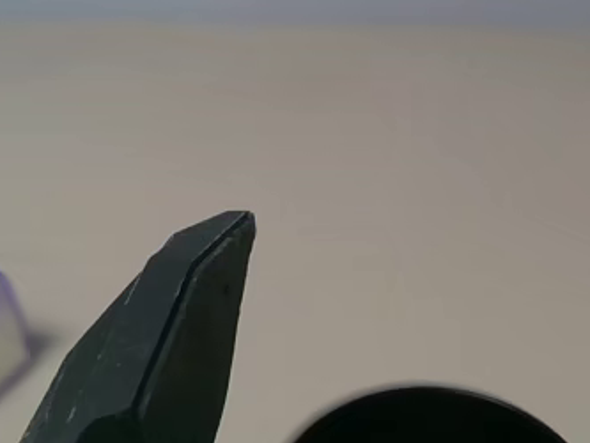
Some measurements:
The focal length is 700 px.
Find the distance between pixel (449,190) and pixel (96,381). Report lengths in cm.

52.1

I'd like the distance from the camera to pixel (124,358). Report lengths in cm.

8.6

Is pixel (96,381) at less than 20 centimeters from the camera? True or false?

True

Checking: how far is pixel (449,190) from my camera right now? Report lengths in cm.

58.0

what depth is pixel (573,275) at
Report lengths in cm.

46.8

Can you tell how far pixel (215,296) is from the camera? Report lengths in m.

0.107

